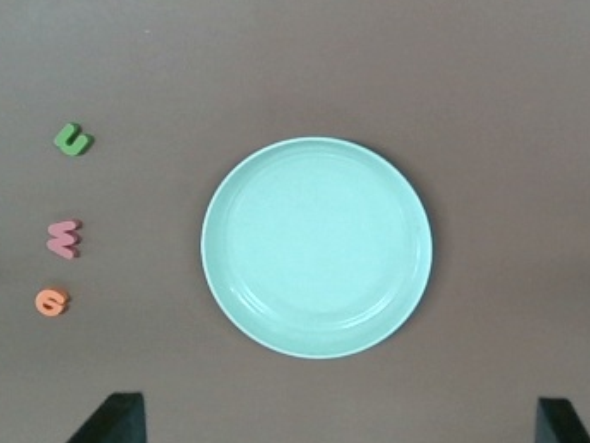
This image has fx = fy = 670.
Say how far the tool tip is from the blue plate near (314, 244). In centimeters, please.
43.2 cm

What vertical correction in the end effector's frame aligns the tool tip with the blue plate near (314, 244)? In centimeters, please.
down by 5.5 cm

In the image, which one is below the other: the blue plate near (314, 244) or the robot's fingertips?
the robot's fingertips

